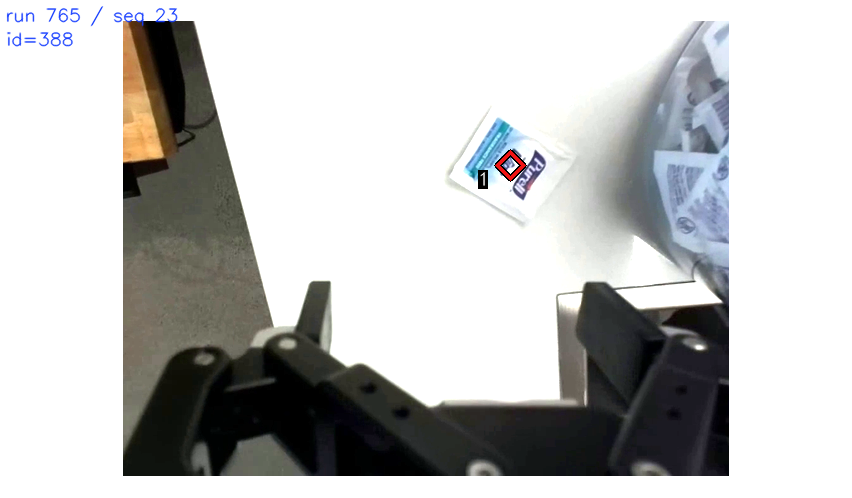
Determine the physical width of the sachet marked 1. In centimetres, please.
6.0 cm
